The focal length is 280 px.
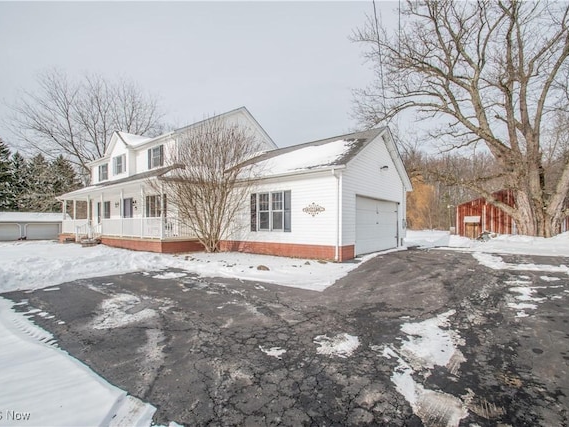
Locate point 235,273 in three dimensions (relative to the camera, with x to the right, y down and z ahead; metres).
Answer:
(-1.39, 1.73, 8.04)

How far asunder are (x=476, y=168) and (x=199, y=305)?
80.7ft

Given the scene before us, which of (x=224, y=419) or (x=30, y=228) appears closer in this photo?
(x=224, y=419)

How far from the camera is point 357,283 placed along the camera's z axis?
6.76 metres

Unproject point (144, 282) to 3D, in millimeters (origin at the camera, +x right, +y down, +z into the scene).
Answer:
(-3552, 1761, 7209)

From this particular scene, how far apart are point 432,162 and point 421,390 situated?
20.1 m

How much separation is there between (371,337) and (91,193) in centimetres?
2012

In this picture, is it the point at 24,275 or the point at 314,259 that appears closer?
the point at 24,275

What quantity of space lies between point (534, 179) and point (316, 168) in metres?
11.7

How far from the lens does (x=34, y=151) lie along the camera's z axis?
2595 centimetres

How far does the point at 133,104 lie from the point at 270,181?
25.2m

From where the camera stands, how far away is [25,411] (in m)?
2.29

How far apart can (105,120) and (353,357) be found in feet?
108

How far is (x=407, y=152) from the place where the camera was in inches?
711

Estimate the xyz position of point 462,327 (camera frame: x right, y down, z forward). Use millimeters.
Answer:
(2633, 1682, 3996)

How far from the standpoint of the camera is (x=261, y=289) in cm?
634

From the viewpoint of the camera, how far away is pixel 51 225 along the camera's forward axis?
28.4 metres

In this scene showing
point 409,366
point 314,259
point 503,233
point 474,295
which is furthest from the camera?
point 503,233

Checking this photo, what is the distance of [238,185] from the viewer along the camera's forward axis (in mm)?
12457

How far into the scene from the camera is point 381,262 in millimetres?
9067

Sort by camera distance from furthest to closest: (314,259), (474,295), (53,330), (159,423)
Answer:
(314,259)
(474,295)
(53,330)
(159,423)

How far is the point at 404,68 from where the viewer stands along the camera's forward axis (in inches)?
571
